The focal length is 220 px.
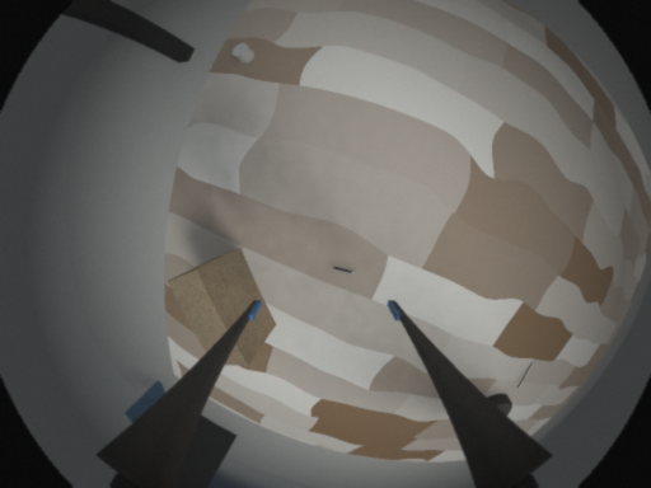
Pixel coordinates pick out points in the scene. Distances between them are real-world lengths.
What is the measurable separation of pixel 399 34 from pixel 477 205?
0.17 m

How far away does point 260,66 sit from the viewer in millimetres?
156

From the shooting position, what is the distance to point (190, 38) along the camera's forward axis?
0.88 meters

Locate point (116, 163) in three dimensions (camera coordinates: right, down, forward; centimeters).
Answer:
(-191.5, -73.9, 123.5)

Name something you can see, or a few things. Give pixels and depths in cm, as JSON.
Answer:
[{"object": "cap", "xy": [243, 54], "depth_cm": 14.1}, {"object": "box", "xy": [223, 303], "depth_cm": 15.3}]

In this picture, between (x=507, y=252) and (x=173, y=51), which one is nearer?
(x=507, y=252)

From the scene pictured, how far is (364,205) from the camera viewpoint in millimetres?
172

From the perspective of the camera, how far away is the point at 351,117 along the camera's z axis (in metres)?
0.16

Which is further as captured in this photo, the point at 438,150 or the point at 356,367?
the point at 356,367

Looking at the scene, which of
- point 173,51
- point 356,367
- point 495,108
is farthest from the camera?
point 173,51

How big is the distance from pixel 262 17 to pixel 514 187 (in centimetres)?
31.3

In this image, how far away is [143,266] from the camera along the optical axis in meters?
1.39

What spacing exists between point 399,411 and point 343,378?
0.346ft

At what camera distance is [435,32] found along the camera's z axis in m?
0.12

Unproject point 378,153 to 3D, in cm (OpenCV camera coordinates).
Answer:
(4.2, -7.3, 16.0)

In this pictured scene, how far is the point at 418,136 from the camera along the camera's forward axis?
0.495ft

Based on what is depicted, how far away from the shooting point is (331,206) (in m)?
0.18

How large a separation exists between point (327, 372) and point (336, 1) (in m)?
0.41
